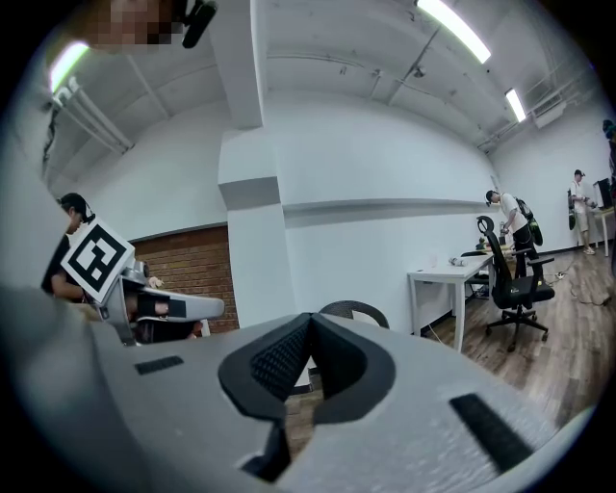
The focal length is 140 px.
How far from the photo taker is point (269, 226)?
1.01 m

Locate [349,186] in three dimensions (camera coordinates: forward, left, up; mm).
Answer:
(1170, -359, 488)

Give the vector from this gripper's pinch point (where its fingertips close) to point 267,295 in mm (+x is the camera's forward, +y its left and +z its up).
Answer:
(838, 273, -303)

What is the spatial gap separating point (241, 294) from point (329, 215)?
958mm

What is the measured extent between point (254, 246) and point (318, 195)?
2.044 feet

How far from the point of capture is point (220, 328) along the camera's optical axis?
3.395 feet

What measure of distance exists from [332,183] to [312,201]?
0.25 metres

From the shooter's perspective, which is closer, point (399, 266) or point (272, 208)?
point (272, 208)

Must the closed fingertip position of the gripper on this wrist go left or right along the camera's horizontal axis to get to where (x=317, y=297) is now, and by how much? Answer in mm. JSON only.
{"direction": "right", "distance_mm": 83}

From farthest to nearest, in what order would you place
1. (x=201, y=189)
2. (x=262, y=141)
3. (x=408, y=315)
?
(x=408, y=315), (x=201, y=189), (x=262, y=141)

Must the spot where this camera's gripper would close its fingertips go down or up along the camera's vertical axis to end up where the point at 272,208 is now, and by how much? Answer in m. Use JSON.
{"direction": "up", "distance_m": 0.310}

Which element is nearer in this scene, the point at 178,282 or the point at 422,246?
the point at 178,282

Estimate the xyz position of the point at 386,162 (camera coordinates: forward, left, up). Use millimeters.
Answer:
(1274, -807, 834)

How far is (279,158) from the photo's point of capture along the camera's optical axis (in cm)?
113.7

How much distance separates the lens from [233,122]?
2.925ft

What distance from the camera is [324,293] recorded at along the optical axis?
116.8cm

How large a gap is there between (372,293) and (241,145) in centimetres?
164.4

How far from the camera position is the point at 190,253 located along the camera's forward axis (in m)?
1.09

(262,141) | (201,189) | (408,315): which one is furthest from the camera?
(408,315)

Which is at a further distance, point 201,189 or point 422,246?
point 422,246

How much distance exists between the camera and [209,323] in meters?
1.03

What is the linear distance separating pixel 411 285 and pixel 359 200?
996 millimetres

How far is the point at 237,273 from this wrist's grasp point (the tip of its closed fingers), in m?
0.98

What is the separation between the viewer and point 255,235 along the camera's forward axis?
994mm

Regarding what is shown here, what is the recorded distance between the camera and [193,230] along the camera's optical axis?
108.1 cm

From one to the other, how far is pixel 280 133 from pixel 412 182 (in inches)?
56.49

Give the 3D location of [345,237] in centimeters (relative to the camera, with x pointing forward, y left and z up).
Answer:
(125.9, -32.8, 5.3)
